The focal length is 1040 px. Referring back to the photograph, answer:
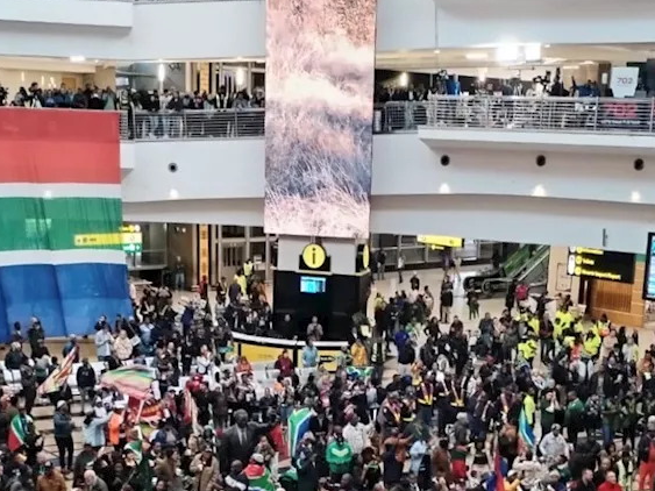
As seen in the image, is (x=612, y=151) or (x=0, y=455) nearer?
(x=0, y=455)

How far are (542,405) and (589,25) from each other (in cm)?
897

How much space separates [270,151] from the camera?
22.1 m

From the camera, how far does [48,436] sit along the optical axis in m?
16.0

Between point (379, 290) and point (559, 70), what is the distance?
8.22 m

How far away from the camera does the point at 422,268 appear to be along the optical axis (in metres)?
35.3

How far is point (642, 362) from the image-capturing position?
18.1 meters

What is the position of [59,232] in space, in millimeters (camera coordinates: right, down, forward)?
(-5422, -267, 21163)

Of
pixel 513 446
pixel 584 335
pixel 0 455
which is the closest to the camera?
pixel 0 455

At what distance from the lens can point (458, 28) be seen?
21.7 meters

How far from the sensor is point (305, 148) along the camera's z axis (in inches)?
866

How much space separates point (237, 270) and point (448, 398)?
16686mm

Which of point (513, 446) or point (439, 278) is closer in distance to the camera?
point (513, 446)

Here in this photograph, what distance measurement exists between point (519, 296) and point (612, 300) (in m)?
4.42

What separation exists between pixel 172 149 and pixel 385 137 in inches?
182

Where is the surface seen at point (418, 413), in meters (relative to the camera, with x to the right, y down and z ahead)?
(1.31, 2.42, 14.96)

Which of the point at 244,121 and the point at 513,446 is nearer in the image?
the point at 513,446

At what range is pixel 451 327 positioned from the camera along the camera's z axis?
18988 millimetres

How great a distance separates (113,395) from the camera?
1519cm

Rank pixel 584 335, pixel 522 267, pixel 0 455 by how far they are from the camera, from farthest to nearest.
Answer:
pixel 522 267, pixel 584 335, pixel 0 455

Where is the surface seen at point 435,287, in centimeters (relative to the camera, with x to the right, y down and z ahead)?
(338, 133, 3268)

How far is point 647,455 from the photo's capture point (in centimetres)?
1367

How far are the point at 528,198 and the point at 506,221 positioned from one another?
27.7 inches
